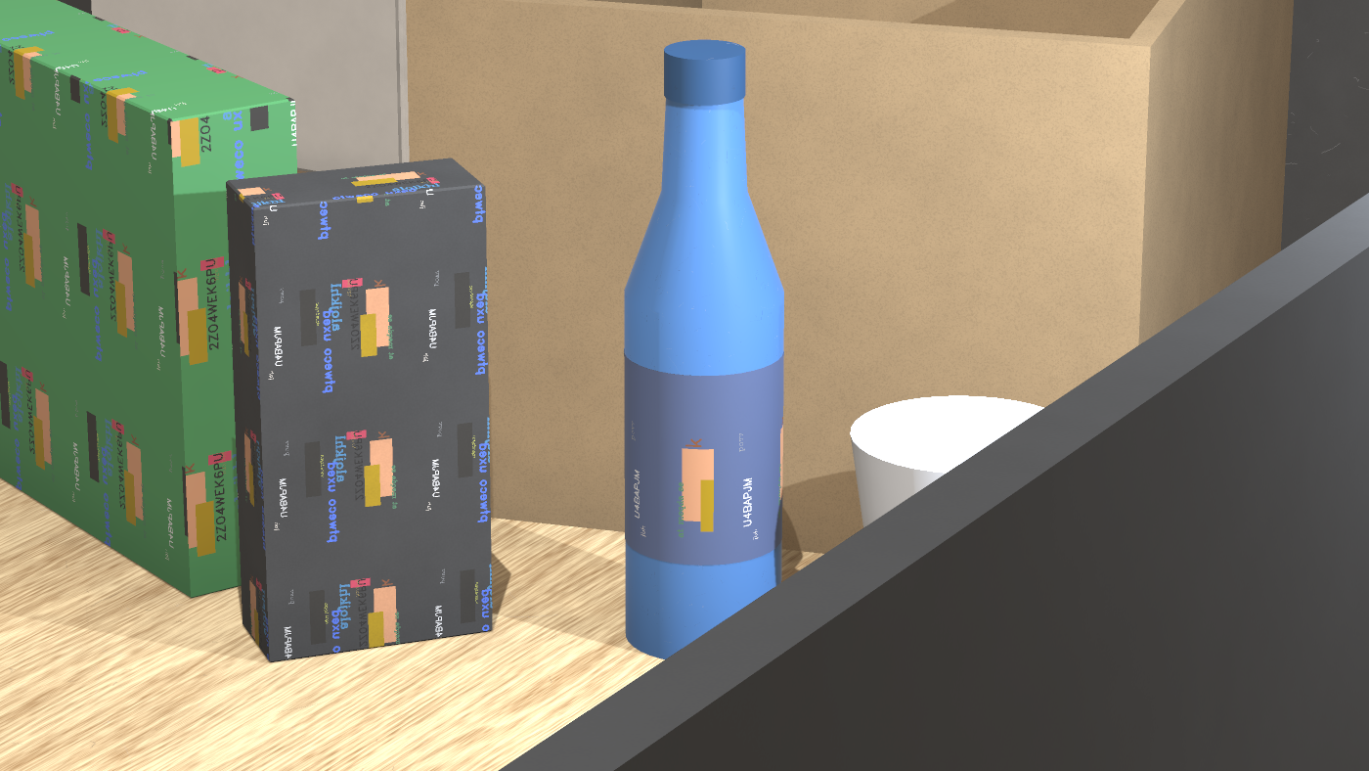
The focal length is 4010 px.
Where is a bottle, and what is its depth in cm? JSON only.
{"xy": [701, 372], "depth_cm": 147.9}
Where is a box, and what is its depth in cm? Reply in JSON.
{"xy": [361, 406], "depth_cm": 149.8}
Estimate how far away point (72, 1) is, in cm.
324.1
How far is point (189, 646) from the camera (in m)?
1.533
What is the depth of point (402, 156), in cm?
425.5
